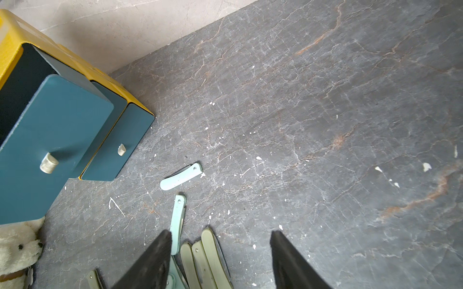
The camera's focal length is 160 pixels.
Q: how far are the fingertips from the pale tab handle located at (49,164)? 0.216 metres
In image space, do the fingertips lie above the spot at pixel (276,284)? yes
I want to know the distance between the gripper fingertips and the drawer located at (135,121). 0.340 metres
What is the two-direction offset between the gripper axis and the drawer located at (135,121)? 0.195 metres left, 0.028 metres down
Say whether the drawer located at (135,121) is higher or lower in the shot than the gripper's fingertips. higher
